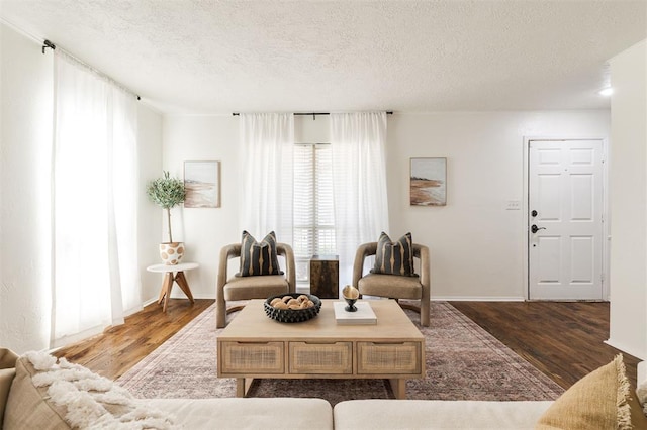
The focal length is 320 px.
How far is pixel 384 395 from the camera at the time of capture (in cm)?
200

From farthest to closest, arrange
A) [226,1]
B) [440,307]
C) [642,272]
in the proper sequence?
[440,307] → [642,272] → [226,1]

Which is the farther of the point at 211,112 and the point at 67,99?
the point at 211,112

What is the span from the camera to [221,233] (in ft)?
14.4

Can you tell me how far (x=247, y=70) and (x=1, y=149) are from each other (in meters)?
1.95

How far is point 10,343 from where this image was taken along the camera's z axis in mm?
2305

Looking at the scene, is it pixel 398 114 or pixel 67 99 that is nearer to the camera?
pixel 67 99

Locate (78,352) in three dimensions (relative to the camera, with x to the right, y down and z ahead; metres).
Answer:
(-2.01, 1.13, 2.62)

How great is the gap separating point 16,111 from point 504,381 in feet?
13.1

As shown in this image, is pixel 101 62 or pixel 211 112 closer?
pixel 101 62

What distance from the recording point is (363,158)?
13.9ft

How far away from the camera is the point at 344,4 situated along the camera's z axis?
208 centimetres

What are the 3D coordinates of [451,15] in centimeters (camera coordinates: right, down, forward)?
(88, -137, 219)

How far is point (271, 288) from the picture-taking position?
10.4ft

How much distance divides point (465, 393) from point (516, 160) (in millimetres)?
3341

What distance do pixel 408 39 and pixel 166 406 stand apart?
8.97ft

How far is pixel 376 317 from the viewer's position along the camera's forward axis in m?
2.19

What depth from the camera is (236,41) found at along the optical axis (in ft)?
8.21

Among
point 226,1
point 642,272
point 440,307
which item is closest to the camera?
point 226,1

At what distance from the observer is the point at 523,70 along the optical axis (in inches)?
120

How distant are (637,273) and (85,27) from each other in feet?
15.5

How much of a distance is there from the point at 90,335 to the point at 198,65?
8.72ft

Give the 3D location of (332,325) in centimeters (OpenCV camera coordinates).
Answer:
(6, 72, 207)
